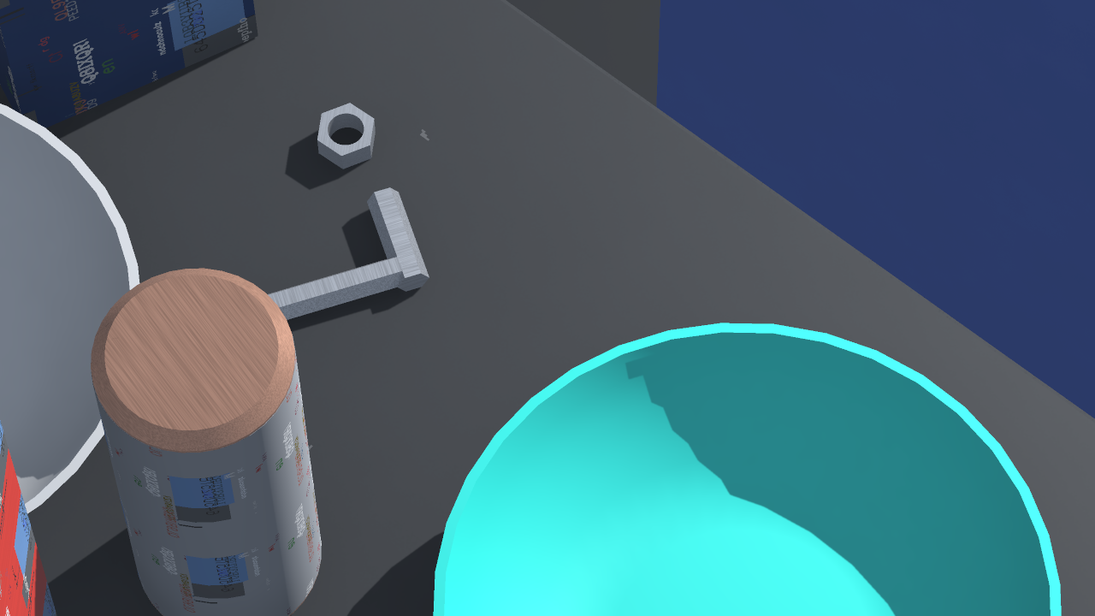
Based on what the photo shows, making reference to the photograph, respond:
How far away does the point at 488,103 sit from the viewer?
4.058 ft

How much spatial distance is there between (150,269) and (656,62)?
1068 millimetres

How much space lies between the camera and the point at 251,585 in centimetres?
112.3

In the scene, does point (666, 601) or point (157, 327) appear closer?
point (157, 327)

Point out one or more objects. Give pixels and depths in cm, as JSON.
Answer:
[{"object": "hex key", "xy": [367, 277], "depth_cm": 120.0}, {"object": "nut", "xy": [342, 121], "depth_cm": 123.0}]

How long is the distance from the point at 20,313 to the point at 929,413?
10.62 inches

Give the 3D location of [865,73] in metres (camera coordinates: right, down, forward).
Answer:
(0.138, -0.102, 1.770)

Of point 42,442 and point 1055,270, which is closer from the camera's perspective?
point 42,442

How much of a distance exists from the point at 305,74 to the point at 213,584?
19.4 centimetres

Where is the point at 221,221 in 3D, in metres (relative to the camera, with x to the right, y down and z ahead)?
(-0.098, -0.026, 1.219)

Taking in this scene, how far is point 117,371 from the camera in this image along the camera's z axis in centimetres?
104.7

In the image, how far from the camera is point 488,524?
114.5 centimetres

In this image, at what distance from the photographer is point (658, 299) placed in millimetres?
1206

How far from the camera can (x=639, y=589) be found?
115.9 cm

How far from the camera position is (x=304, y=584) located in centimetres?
115.0

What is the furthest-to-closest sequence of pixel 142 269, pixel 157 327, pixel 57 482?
pixel 142 269 > pixel 57 482 > pixel 157 327

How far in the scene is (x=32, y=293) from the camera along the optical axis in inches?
47.21

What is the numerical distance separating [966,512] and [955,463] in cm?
1.4
